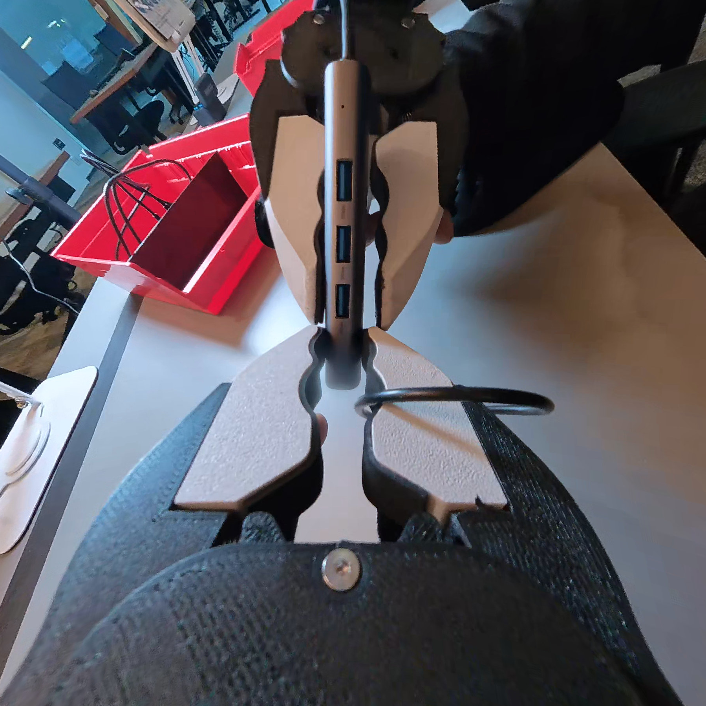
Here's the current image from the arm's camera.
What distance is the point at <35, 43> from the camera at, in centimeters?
391.3 cm
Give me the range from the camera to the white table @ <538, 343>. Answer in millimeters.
204 mm
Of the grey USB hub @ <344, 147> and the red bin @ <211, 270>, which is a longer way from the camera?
The red bin
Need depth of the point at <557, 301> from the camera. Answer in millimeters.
211 mm
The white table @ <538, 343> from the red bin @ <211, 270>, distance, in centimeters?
30.7 cm
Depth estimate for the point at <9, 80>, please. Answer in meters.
4.089 m
